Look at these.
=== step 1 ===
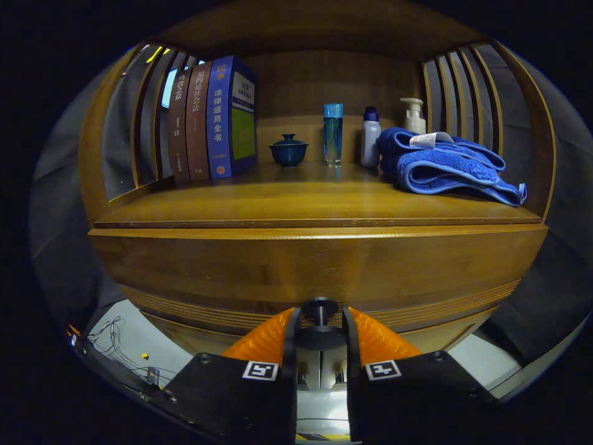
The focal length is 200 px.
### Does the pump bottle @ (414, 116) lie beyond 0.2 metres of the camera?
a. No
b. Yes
b

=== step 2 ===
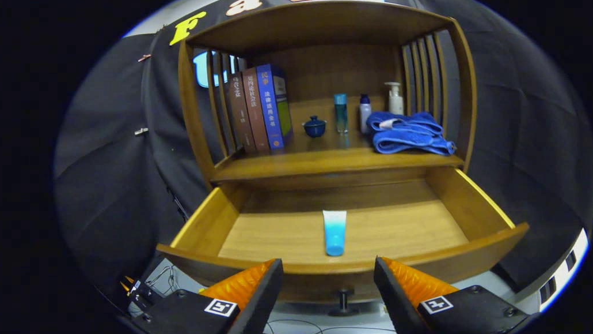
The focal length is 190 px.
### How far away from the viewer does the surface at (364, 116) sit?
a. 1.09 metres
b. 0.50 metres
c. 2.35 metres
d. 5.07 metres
b

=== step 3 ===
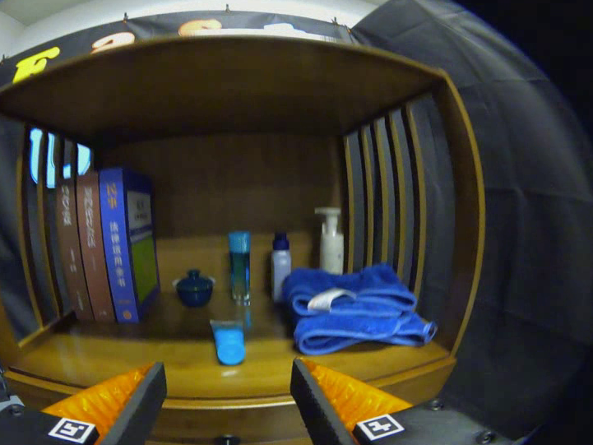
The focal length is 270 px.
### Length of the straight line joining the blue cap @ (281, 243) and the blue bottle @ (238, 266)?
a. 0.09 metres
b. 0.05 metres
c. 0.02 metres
a

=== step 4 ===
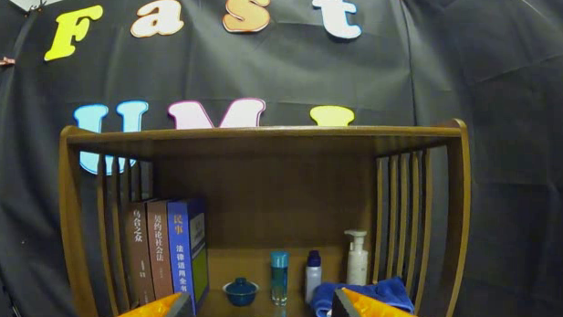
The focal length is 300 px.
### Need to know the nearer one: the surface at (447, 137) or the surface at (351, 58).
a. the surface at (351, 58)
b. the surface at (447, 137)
b

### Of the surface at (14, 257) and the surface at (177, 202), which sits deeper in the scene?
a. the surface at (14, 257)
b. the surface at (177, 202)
a

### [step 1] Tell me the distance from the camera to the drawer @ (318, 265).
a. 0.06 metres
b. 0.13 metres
b

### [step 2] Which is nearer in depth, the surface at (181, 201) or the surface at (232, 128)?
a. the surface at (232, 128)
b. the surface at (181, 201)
a

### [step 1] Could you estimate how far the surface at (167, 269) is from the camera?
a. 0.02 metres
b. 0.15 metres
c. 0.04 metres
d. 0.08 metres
b

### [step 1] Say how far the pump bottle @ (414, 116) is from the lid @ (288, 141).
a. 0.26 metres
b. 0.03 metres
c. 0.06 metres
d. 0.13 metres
a

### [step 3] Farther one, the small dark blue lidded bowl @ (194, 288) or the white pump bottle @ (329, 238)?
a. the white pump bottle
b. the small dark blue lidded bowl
a

